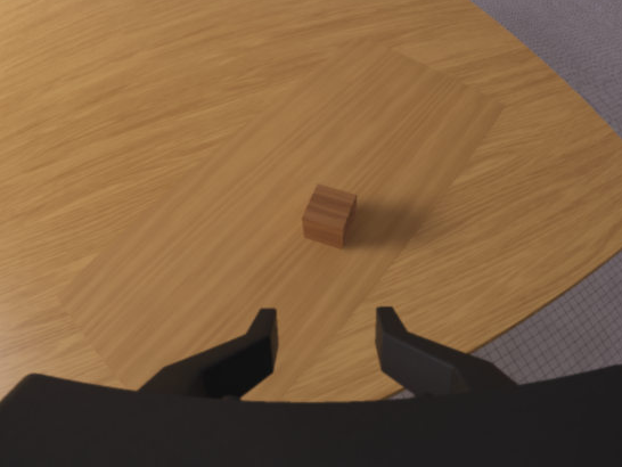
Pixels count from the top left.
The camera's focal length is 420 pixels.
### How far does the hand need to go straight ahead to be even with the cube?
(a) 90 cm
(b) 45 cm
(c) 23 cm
(c)

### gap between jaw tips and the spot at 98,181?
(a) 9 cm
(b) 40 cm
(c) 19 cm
(b)

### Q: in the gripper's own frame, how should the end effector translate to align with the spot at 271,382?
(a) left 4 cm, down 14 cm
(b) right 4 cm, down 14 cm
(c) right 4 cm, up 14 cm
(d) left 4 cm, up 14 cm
(a)

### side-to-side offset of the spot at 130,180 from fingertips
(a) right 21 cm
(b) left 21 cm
(b)

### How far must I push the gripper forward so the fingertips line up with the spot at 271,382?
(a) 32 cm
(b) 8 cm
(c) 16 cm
(c)

